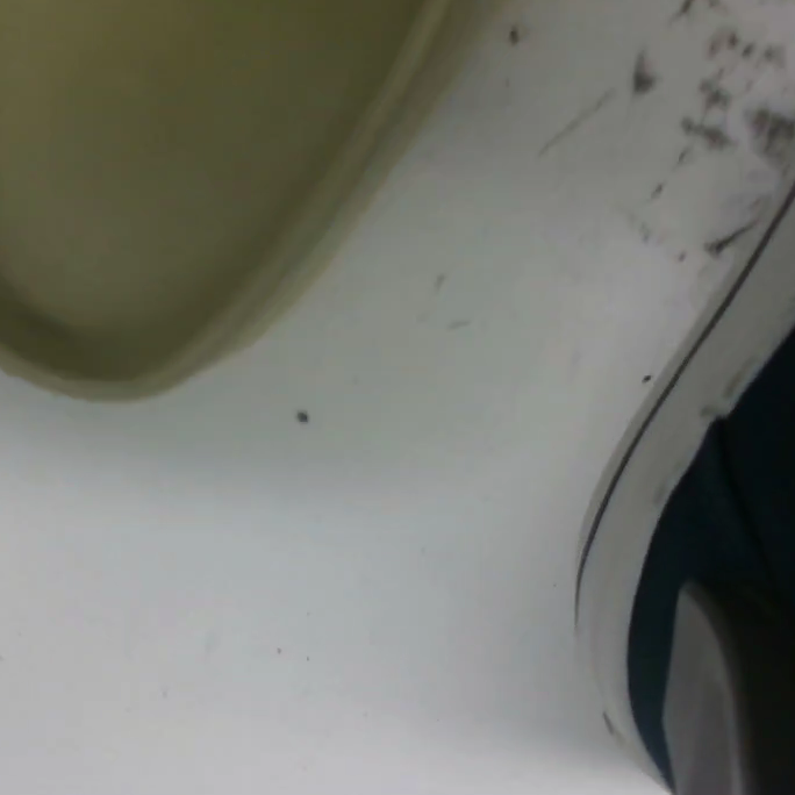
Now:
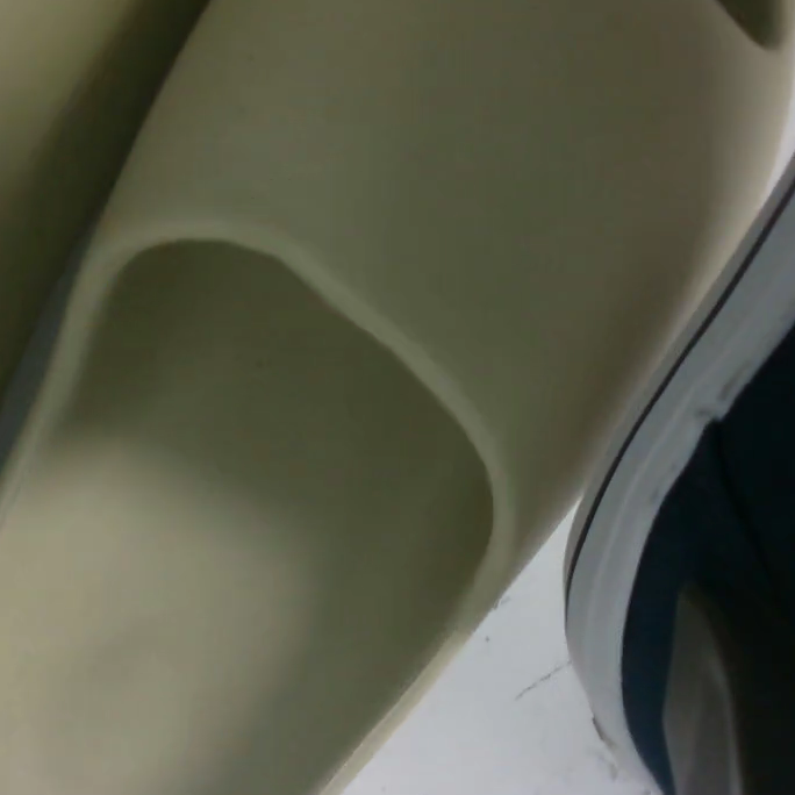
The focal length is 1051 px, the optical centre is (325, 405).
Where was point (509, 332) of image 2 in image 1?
out of view
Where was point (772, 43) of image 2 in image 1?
out of view
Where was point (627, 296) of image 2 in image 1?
out of view
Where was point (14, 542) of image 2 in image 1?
out of view
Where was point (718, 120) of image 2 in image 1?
out of view
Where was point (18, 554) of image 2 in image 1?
out of view
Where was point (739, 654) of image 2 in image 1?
on the gripper
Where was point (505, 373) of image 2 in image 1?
out of view
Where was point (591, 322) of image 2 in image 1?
out of view
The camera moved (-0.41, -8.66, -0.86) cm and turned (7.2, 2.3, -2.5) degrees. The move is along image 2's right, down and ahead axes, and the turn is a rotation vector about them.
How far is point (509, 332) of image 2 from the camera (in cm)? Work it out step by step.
Match in image 1: out of view, so can't triangulate
Estimated depth ≈ 15.2 cm
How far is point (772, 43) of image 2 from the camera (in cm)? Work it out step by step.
Match in image 1: out of view, so can't triangulate
Estimated depth ≈ 19.0 cm
